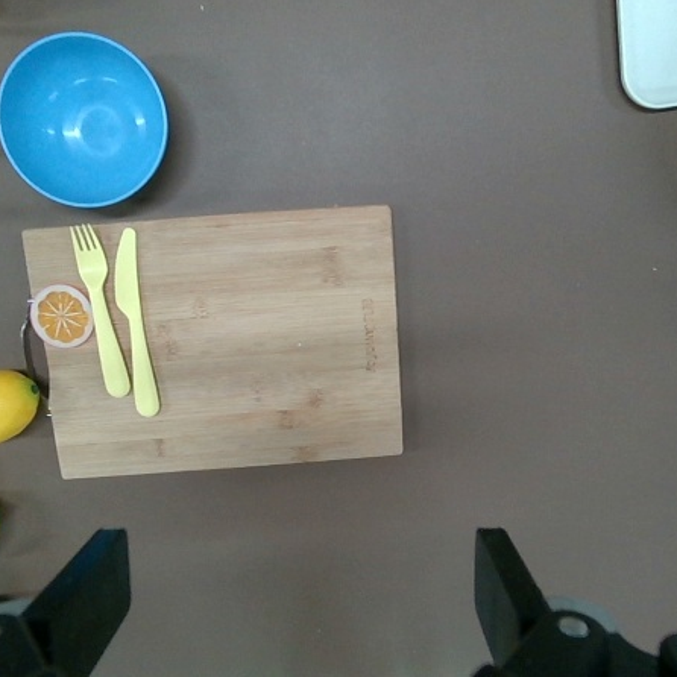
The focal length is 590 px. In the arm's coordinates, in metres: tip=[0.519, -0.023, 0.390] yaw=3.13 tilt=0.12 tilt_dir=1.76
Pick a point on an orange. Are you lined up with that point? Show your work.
Orange: pixel (59, 313)
Where the gripper would land: (318, 302)
Offset right in the image ≈ -0.233 m
Offset up in the image ≈ -0.004 m
Image right, in the arm's axes = (cos(yaw), sin(yaw)) = (cos(3.13), sin(3.13)) = (-1.000, 0.012)
Image up, in the arm's axes = (-sin(yaw), cos(yaw)) = (-0.012, -1.000)
Move = offset right × image right + offset up × image up = -0.233 × (-1.000, 0.012) + (-0.004) × (-0.012, -1.000) = (0.233, 0.001) m
New position = tip + move = (0.519, -0.023) + (0.233, 0.001) = (0.752, -0.022) m
Distance to move = √(0.233² + 0.001²) = 0.233 m
Lined up (within 0.02 m)? 0.233 ≥ 0.02, so no
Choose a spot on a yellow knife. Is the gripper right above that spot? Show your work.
Yellow knife: pixel (128, 278)
Where the gripper would land: (318, 302)
Offset right in the image ≈ -0.169 m
Offset up in the image ≈ 0.026 m
Image right, in the arm's axes = (cos(yaw), sin(yaw)) = (cos(3.13), sin(3.13)) = (-1.000, 0.012)
Image up, in the arm's axes = (-sin(yaw), cos(yaw)) = (-0.012, -1.000)
Move = offset right × image right + offset up × image up = -0.169 × (-1.000, 0.012) + 0.026 × (-0.012, -1.000) = (0.169, -0.028) m
New position = tip + move = (0.519, -0.023) + (0.169, -0.028) = (0.688, -0.051) m
Distance to move = √(0.169² + (-0.028)²) = 0.171 m
Lined up (within 0.02 m)? 0.171 ≥ 0.02, so no
